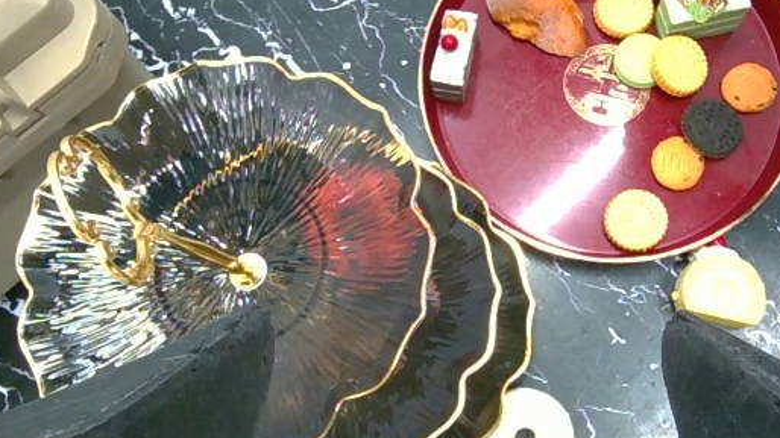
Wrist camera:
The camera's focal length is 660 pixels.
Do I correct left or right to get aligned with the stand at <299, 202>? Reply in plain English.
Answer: Measured against the claw, the stand at <299, 202> lies left.
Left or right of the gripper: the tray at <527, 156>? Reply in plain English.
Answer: From the hand's current position, the tray at <527, 156> is to the right.
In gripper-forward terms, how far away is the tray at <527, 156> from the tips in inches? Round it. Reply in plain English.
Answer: Ignoring sideways offset, the tray at <527, 156> is ahead of the fingertips along the approach axis by 12in.
